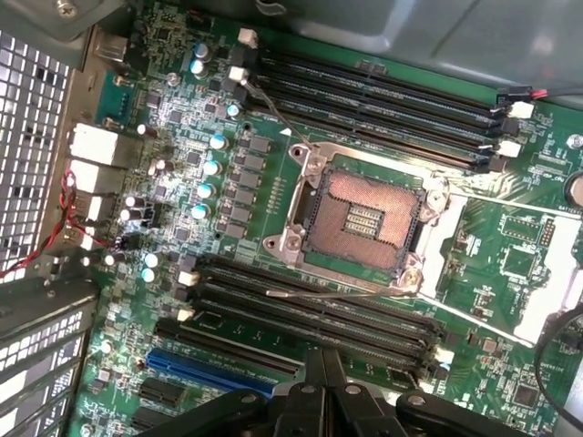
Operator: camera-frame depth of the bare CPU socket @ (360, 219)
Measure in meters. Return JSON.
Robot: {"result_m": 0.209}
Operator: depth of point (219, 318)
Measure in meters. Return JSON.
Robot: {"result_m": 0.208}
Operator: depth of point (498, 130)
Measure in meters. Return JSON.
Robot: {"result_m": 0.186}
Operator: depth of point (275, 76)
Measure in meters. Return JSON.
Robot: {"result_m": 0.202}
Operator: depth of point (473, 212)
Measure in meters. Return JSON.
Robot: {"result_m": 0.204}
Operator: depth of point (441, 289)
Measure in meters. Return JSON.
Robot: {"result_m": 0.209}
